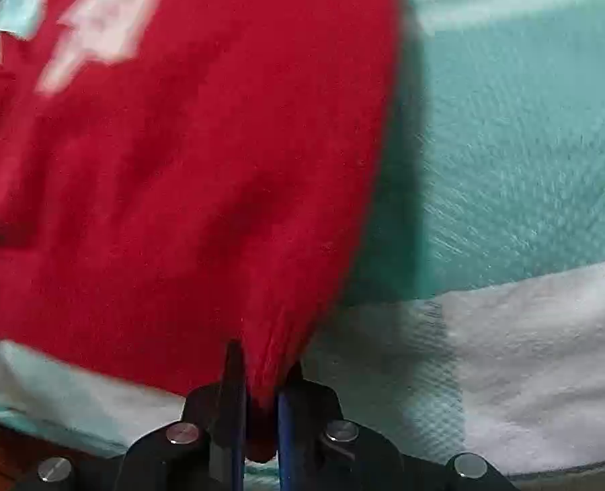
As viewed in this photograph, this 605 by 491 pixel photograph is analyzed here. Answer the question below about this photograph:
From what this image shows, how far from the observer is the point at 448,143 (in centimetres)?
9.7

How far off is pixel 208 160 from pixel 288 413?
0.081 metres

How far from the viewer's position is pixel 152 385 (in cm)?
14.0

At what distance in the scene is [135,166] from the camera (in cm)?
14.3

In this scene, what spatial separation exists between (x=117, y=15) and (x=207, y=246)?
17.5cm

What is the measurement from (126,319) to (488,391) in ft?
0.389

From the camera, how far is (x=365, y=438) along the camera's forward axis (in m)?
0.074

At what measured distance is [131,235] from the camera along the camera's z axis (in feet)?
0.442

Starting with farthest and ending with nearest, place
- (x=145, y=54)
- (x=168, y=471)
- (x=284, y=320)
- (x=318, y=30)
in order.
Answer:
(x=145, y=54)
(x=318, y=30)
(x=284, y=320)
(x=168, y=471)

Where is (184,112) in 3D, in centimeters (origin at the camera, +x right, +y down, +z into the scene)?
(-4.1, -4.8, 13.8)

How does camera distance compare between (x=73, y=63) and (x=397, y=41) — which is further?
(x=73, y=63)

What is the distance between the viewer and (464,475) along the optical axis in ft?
0.214

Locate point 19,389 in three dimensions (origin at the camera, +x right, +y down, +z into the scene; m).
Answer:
(-0.187, 0.098, 0.218)

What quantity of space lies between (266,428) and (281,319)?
0.094 ft

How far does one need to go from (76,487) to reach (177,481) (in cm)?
2.0

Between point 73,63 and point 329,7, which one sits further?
point 73,63

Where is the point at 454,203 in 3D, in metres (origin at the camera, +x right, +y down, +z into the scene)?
(0.037, -0.010, 0.094)

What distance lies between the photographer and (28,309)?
0.546ft

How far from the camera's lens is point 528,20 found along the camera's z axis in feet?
0.279

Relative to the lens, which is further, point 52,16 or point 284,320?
point 52,16

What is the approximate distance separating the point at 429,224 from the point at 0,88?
0.343 m

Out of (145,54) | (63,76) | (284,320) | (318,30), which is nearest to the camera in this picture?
(284,320)

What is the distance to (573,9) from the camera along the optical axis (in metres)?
0.078
